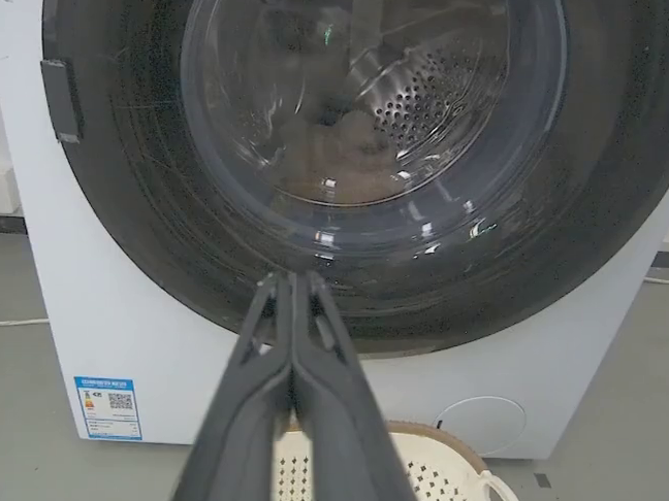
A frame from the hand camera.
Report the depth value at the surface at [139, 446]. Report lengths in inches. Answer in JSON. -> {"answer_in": 25.4}
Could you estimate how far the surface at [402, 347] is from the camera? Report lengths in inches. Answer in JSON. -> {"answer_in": 19.1}
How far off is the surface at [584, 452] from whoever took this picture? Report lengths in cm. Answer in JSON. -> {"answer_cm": 72.8}
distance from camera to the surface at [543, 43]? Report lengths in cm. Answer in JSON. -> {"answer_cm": 41.1}
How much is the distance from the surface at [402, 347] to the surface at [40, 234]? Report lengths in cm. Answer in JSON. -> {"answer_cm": 36.0}
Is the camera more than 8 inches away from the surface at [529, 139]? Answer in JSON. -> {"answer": true}
